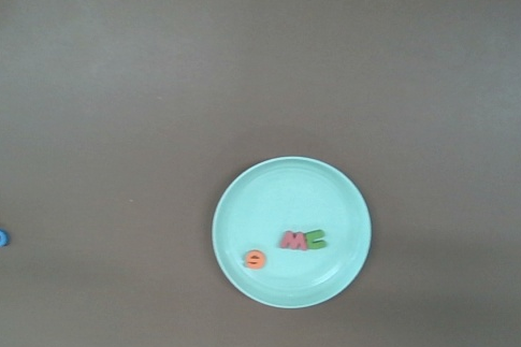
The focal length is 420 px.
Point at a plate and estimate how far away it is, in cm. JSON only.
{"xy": [288, 204], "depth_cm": 53.7}
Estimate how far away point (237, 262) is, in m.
0.56
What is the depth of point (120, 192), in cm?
56.1
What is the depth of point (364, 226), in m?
0.52
